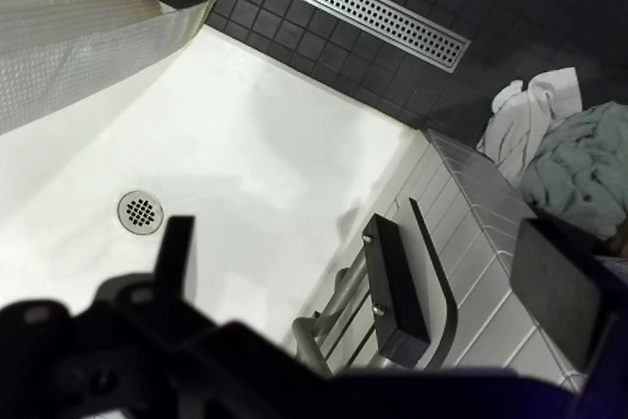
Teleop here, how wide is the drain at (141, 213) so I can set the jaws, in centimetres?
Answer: 12.1 centimetres
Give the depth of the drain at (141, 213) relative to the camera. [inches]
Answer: 58.5 inches
